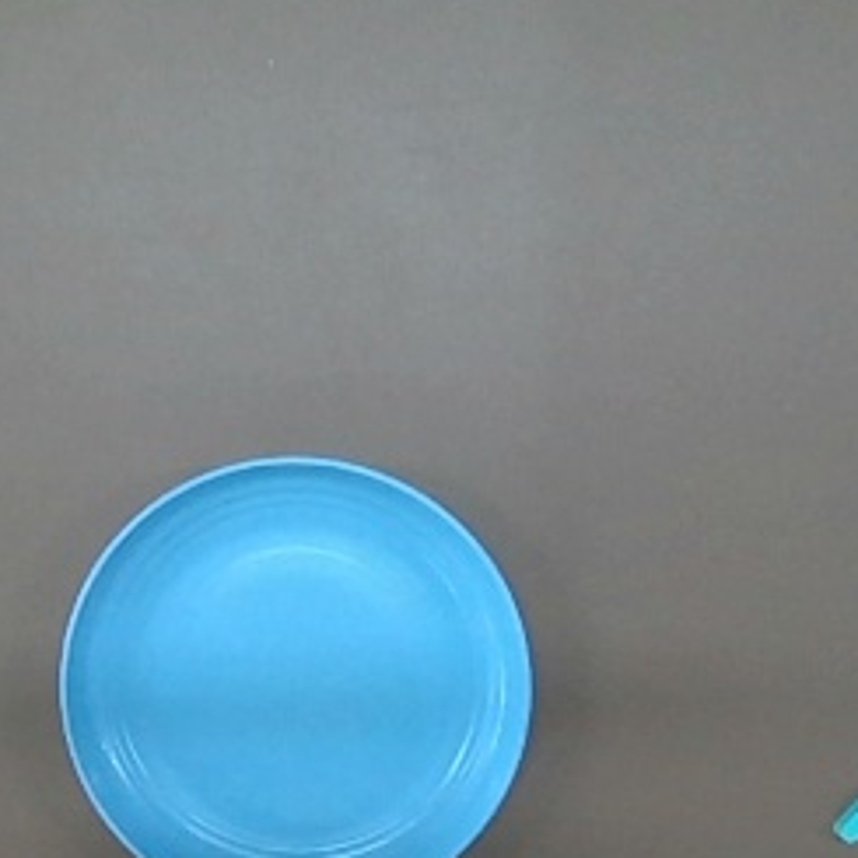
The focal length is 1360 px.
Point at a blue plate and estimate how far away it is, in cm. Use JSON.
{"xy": [295, 670], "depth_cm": 58.8}
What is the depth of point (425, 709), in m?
0.588
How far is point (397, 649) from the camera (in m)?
0.586
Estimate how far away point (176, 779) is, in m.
0.593
